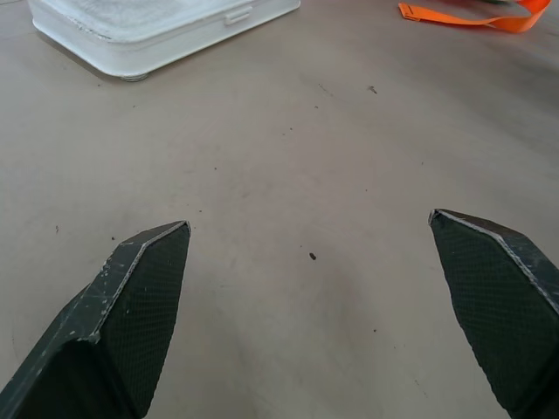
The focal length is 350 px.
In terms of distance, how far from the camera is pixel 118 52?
187 millimetres

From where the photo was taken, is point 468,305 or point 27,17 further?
point 27,17

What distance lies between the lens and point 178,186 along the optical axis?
6.29 inches

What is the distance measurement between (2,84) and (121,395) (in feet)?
0.641

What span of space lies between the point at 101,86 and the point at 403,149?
177 millimetres

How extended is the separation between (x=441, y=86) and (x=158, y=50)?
19.9cm

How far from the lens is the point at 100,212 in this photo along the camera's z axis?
0.144 m

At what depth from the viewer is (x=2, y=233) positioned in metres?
0.131

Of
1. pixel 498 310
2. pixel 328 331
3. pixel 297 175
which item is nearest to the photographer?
pixel 498 310

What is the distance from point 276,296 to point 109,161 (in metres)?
0.100

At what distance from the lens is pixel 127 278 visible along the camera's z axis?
0.065 m

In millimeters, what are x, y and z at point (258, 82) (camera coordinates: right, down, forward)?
(-14, -83, 221)

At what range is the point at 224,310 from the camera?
0.126 m

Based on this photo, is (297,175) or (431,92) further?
(431,92)

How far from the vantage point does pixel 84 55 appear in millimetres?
198

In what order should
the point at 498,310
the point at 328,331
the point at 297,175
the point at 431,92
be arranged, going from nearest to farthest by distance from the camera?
the point at 498,310 < the point at 328,331 < the point at 297,175 < the point at 431,92

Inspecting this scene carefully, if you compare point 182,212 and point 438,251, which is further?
point 182,212

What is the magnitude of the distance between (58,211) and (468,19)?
1.330 feet

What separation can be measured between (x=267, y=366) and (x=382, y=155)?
0.132m

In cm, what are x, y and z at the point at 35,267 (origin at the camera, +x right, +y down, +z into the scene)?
(-9.0, 2.1, 12.5)

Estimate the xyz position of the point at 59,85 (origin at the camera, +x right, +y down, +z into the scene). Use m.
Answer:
(-0.121, -0.070, 0.188)

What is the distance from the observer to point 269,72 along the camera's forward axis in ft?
0.757

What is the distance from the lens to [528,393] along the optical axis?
0.062 m
